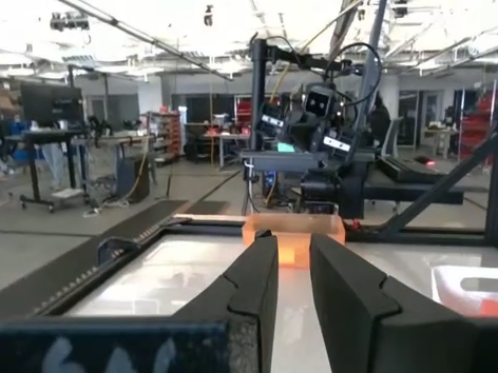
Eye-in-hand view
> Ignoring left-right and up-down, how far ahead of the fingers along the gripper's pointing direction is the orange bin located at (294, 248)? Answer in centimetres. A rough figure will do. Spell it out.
Thirty-five centimetres
